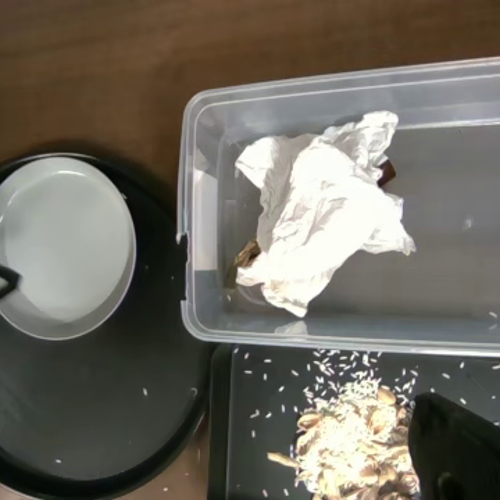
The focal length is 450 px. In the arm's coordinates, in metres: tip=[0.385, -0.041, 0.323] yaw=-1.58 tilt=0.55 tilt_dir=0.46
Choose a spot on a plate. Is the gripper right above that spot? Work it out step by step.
Plate: at (54, 224)
Spot straight below the gripper: (287, 308)
Error right in the picture ~ -0.245 m
Error up in the picture ~ 0.080 m
Picture right, in the arm's axes = (cos(yaw), sin(yaw)) = (cos(-1.58), sin(-1.58)) = (-0.009, -1.000)
Picture up, in the arm's axes = (-sin(yaw), cos(yaw)) = (1.000, -0.009)
Move = error right * picture right + error up * picture up = -0.245 * (-0.009, -1.000) + 0.080 * (1.000, -0.009) = (0.082, 0.244) m
Goal = tip + move = (0.385, -0.041) + (0.082, 0.244) = (0.467, 0.203) m
Distance to move = sqrt(0.082**2 + 0.244**2) = 0.257 m
Lined up (within 0.02 m)? 0.257 >= 0.02, so no
